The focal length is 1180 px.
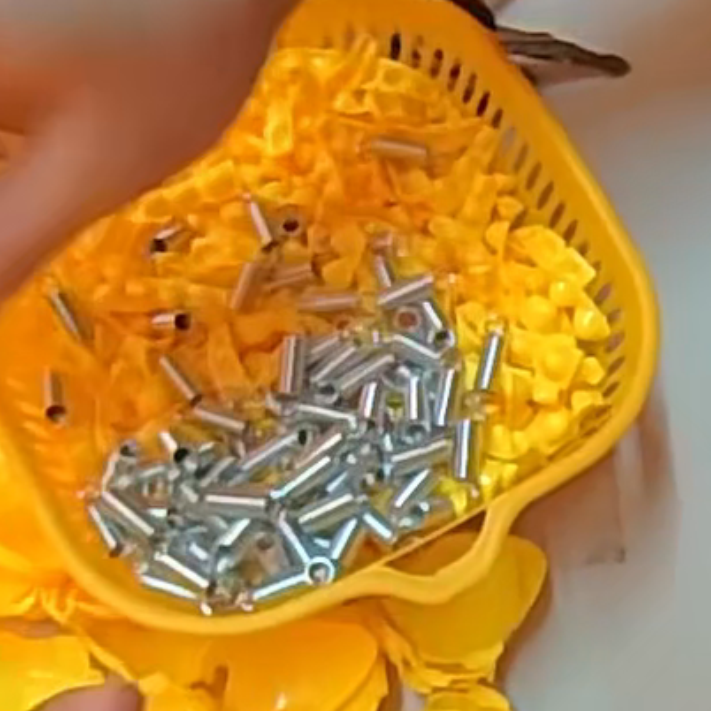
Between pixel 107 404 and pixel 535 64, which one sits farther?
pixel 535 64

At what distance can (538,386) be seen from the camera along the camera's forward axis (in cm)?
31.5

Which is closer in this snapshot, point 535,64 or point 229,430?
point 229,430

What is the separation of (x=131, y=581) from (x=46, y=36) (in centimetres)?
13.1

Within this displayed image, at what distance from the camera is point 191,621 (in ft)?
0.91

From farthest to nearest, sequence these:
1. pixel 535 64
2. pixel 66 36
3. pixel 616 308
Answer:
pixel 535 64 > pixel 616 308 > pixel 66 36

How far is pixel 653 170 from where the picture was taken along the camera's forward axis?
0.41 metres

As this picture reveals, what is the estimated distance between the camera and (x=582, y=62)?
41.4cm

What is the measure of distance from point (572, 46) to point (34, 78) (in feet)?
0.80

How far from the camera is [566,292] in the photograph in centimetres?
32.5

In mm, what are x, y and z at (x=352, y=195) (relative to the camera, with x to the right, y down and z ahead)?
(-1, -46, 342)

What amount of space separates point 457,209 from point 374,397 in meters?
0.07

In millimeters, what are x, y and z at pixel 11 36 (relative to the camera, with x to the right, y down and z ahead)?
(-62, -57, 215)

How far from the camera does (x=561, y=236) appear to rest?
33.4 centimetres

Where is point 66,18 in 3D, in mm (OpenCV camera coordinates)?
(-52, -61, 217)

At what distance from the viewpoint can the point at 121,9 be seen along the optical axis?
220 millimetres

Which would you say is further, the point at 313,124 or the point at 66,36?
the point at 313,124

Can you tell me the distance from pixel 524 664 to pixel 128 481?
0.12 meters

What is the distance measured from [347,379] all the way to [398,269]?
1.46 inches

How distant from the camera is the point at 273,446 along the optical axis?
1.032 ft

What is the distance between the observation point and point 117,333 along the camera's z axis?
343mm

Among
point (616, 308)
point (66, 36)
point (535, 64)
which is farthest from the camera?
point (535, 64)

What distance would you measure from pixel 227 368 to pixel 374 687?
97 millimetres
